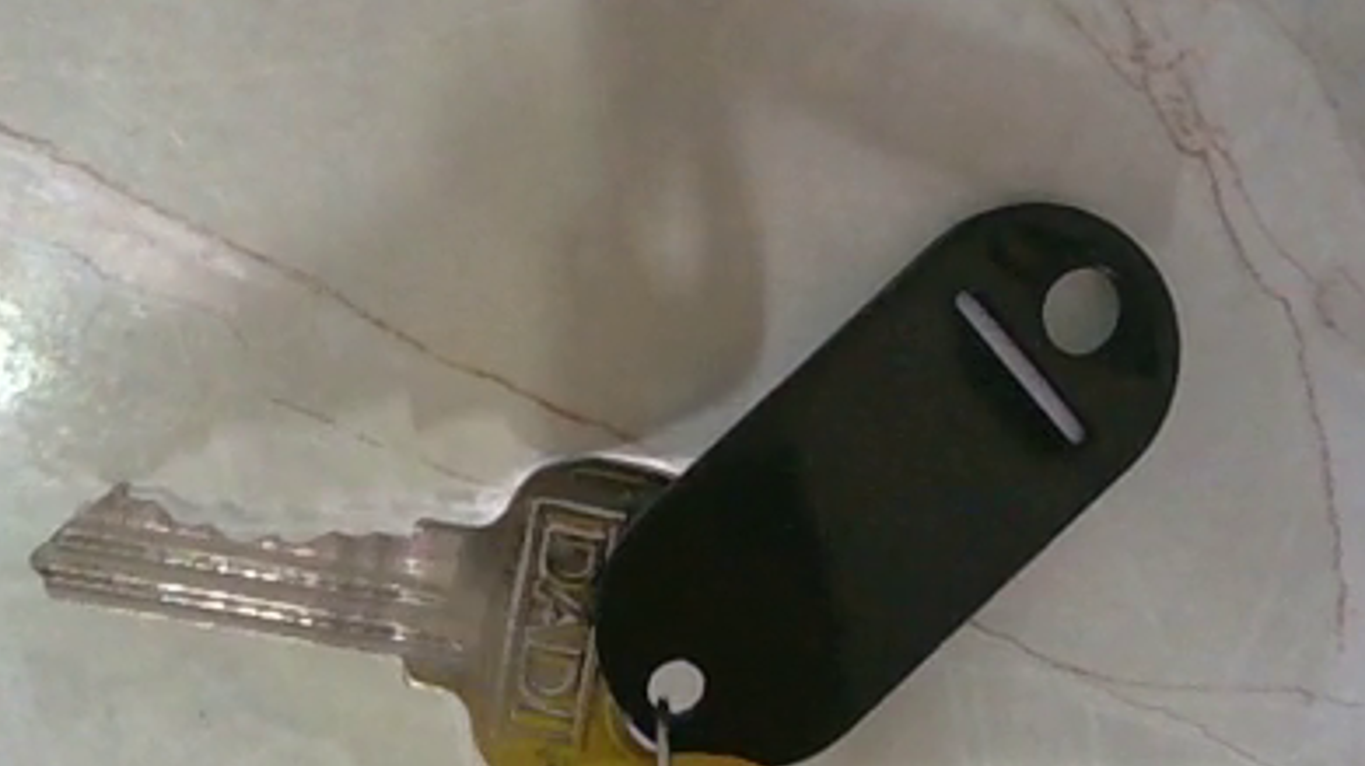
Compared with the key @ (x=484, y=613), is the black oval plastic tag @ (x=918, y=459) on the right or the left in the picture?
right
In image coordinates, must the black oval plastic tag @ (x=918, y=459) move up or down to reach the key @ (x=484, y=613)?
down
